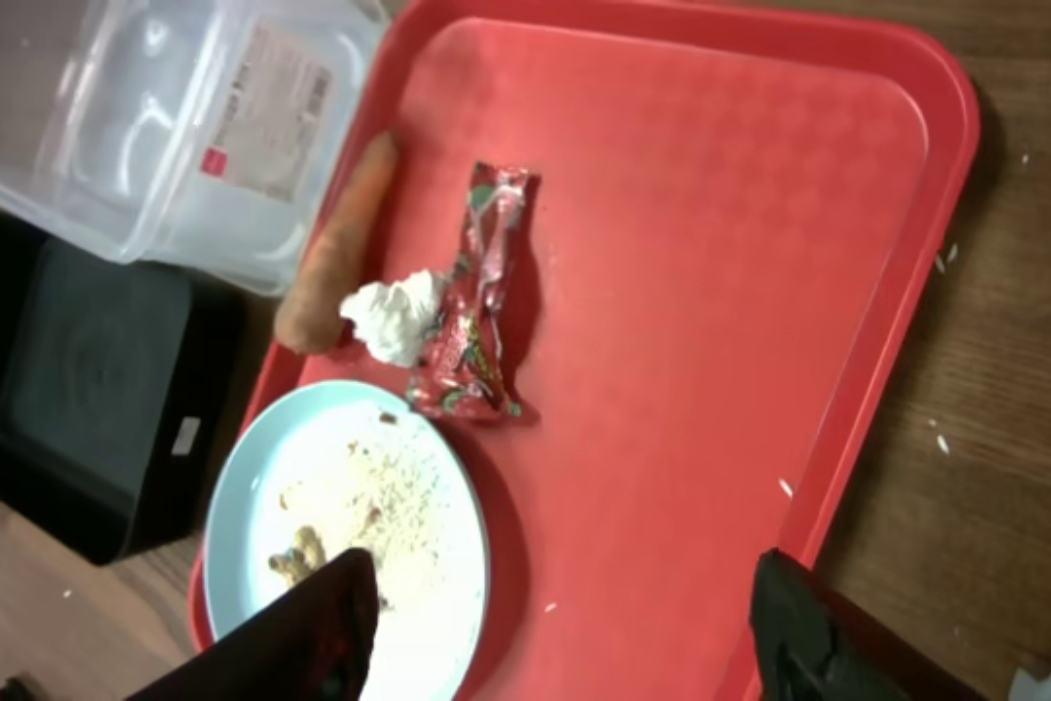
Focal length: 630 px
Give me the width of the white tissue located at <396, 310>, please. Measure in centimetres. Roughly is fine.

5 centimetres

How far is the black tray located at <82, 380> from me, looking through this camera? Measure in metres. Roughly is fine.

0.45 metres

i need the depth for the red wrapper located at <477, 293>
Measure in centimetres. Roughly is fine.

30 centimetres

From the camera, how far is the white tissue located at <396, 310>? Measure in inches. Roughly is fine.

12 inches

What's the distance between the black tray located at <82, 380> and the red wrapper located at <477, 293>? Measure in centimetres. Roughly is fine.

35 centimetres

